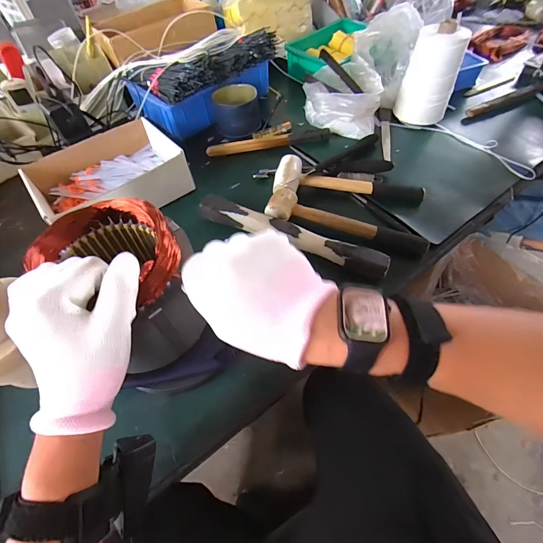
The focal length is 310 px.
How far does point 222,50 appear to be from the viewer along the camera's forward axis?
2.328 ft

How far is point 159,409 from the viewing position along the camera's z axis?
14.75 inches

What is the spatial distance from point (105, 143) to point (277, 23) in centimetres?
59.1

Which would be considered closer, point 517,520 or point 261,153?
point 261,153

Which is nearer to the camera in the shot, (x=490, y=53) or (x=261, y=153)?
(x=261, y=153)

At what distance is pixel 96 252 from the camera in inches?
13.69

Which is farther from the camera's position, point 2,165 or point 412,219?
point 2,165

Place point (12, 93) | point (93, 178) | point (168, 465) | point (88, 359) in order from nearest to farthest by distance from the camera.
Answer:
1. point (88, 359)
2. point (168, 465)
3. point (93, 178)
4. point (12, 93)

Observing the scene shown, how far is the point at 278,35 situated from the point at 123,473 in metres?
1.013

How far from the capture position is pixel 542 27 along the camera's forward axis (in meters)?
0.946

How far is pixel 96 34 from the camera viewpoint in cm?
72.6

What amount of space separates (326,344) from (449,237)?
0.384m

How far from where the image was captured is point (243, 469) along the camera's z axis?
964 mm

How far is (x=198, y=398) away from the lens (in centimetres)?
37.9

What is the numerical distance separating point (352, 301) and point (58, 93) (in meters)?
0.662

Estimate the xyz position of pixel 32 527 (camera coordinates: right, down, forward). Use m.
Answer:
(-0.153, 0.164, 0.196)

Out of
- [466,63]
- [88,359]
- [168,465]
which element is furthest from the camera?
[466,63]

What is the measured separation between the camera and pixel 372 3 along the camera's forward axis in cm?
92.2

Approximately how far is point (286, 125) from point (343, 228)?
32.2cm

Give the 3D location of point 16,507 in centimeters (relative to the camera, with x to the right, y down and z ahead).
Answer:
(-16.8, 15.6, 20.2)

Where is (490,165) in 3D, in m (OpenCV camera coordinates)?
(0.422, -0.204, 0.588)

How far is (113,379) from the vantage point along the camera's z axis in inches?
8.98

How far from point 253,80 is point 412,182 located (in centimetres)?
44.4
